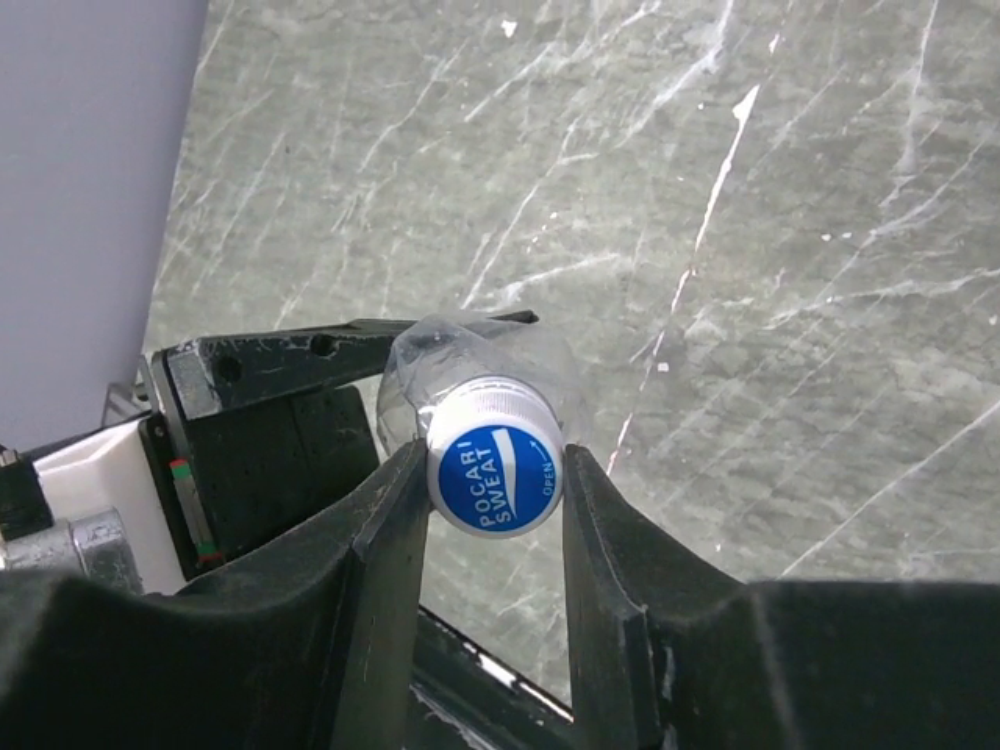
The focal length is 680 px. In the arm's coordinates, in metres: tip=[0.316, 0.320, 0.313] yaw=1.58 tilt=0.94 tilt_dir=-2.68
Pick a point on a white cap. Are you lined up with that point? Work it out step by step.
White cap: pixel (492, 436)
Going straight down, the gripper lands at: (495, 456)
Offset right in the picture: about 0.007 m
Offset up in the picture: about 0.007 m
Picture right, in the arm's axes = (cos(yaw), sin(yaw)) = (cos(1.58), sin(1.58)) = (-0.009, 1.000)
Picture up, in the arm's axes = (-sin(yaw), cos(yaw)) = (-1.000, -0.009)
Move = offset right * picture right + offset up * picture up = 0.007 * (-0.009, 1.000) + 0.007 * (-1.000, -0.009) = (-0.007, 0.007) m
Target = tip + move = (0.316, 0.320) + (-0.007, 0.007) = (0.309, 0.327) m
Distance to move = sqrt((-0.007)^2 + 0.007^2) = 0.010 m
Lined up (within 0.02 m)? 0.010 < 0.02, so yes
